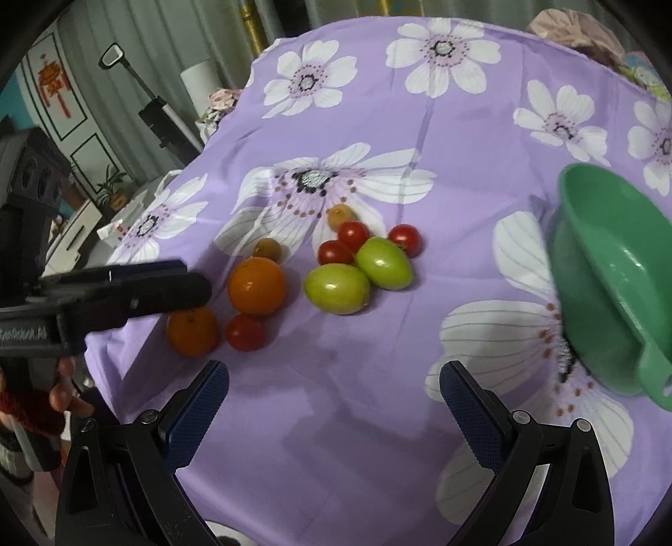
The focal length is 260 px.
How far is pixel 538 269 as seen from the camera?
13.9 cm

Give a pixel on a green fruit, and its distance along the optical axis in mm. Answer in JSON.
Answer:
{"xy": [336, 288], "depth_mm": 172}

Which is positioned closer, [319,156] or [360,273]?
[360,273]

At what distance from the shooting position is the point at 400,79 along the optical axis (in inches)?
15.77

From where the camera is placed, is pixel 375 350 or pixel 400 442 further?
pixel 375 350

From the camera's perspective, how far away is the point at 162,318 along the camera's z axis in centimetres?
18.0

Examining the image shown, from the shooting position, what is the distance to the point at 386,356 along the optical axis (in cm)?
16.4

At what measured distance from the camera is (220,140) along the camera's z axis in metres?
0.492

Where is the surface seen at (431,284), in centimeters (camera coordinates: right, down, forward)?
(7.3, -0.3, 18.6)

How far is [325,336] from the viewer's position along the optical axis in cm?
18.2

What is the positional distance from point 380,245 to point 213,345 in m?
0.150

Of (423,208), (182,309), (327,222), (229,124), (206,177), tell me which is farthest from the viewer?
(229,124)

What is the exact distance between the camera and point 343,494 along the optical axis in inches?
4.41

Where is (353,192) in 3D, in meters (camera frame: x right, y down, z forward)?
(0.018, -0.094, 0.242)

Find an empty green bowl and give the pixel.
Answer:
[609,269]

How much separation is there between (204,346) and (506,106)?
620 mm

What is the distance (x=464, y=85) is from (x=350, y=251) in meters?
0.477

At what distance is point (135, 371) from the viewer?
0.157 meters

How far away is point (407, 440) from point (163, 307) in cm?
14.6

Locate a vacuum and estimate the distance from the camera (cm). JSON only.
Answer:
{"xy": [163, 122], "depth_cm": 90.8}
